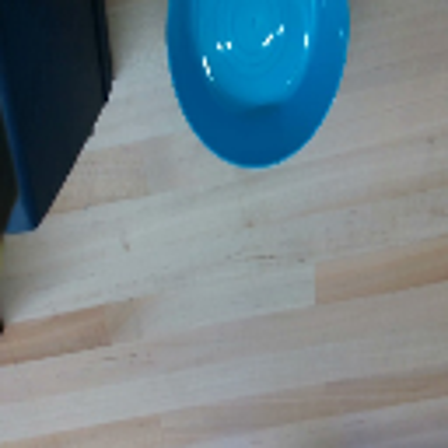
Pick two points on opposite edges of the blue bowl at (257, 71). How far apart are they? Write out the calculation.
True size ≈ 11.7 cm
Edge pixels: (173, 84), (337, 84)
Apparent size = 337 − 173 = 164 px
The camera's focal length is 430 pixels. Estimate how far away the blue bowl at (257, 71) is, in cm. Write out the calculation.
Distance = focal length × true size ÷ apparent size = 430 × 11.7 ÷ 164 = 30.7 cm
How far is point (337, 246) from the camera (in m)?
0.381
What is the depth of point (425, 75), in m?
0.333
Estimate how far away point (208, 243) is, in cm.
37.5
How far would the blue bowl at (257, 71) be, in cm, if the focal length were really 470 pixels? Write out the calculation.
Distance = focal length × true size ÷ apparent size = 470 × 11.7 ÷ 164 = 33.5 cm
